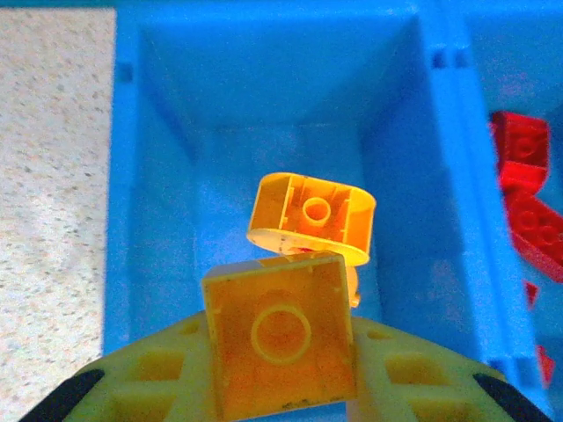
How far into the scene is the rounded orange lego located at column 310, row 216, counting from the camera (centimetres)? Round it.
17cm
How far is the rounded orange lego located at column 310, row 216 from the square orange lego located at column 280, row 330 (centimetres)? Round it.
10cm
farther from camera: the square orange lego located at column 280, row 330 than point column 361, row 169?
no
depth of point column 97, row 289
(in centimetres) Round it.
24cm
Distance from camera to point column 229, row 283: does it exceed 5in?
no
